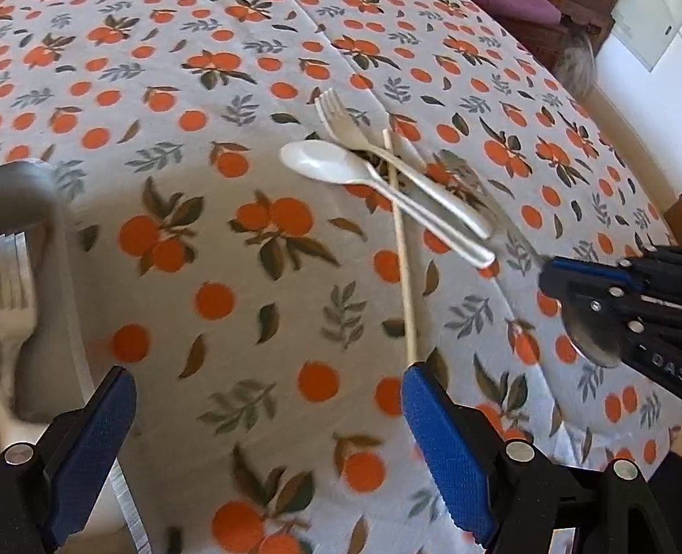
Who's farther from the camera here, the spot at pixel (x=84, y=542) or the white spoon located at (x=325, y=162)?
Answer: That would be the white spoon located at (x=325, y=162).
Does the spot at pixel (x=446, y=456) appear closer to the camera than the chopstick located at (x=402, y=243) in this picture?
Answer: yes
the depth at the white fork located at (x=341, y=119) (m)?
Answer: I'd say 0.277 m.
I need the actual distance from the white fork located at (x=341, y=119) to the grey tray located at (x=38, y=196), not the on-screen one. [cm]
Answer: Roughly 20.5 cm.
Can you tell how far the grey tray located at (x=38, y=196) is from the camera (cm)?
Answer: I'd estimate 17.2 cm.
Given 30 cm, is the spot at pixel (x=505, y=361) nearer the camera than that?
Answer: yes
